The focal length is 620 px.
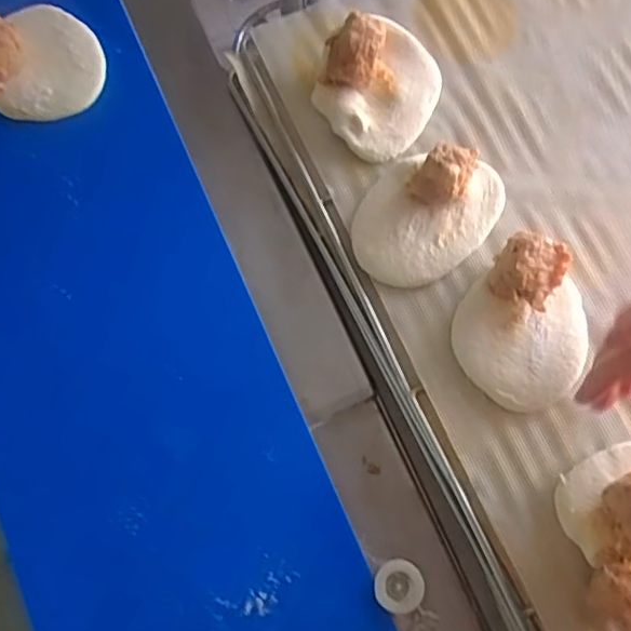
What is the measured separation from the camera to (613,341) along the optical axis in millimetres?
339

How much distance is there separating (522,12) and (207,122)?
250 millimetres

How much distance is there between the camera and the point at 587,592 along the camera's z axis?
34.6 cm

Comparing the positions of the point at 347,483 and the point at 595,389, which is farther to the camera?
the point at 347,483

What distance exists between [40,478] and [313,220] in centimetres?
26.0

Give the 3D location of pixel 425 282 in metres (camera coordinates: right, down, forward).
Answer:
(0.074, -0.022, 0.413)

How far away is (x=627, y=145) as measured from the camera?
441mm

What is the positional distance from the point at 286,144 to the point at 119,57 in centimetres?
14.5

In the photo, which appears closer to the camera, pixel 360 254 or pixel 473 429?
pixel 473 429

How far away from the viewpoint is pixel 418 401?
39.6cm

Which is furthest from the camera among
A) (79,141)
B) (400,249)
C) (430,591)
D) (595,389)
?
(79,141)

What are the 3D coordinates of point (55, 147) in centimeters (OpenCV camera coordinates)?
(-18.7, -12.0, 46.4)

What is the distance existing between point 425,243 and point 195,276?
0.632 feet

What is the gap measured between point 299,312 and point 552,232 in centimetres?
18.4

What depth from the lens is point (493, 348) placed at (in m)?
0.392

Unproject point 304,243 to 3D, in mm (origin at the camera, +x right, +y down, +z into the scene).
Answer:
(-8, -51, 446)

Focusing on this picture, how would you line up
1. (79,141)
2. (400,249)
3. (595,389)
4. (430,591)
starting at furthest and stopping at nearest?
(79,141) → (400,249) → (430,591) → (595,389)

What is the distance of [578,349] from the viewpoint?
15.45 inches

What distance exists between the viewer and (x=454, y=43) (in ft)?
1.554

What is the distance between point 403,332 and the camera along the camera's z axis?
1.331 feet

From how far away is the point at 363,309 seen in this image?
1.379ft

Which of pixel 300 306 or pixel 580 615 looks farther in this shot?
pixel 300 306

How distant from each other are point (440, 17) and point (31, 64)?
305 mm
